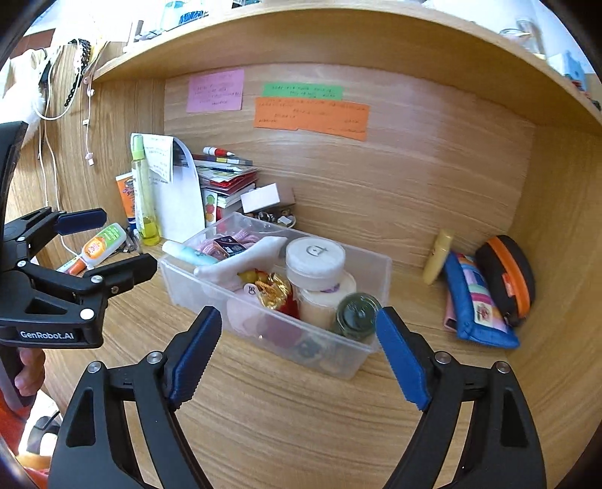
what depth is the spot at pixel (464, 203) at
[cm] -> About 32.8 cm
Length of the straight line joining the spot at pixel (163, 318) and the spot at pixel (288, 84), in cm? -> About 42.3 cm
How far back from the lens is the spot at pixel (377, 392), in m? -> About 0.208 m
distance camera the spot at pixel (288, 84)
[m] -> About 0.334 m
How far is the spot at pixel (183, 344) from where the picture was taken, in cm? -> About 7.6 cm
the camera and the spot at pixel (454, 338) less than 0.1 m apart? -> No
